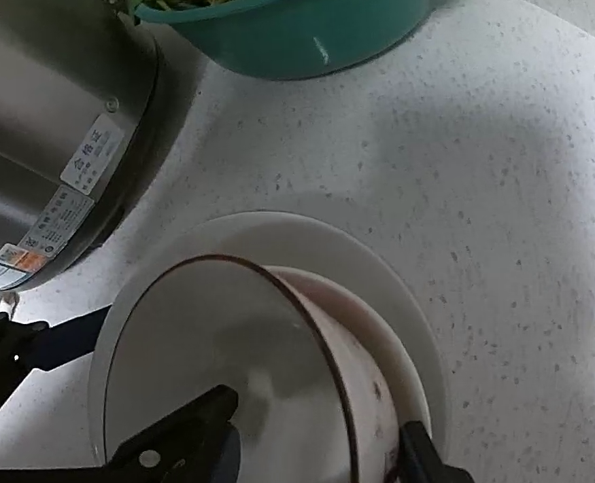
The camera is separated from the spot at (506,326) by 16.9 cm.
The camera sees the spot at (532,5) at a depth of 22.1 cm.
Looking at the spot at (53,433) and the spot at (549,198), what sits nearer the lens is the spot at (549,198).
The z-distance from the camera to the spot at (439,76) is 22.5 cm.
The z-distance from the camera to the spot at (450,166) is 20.4 cm.
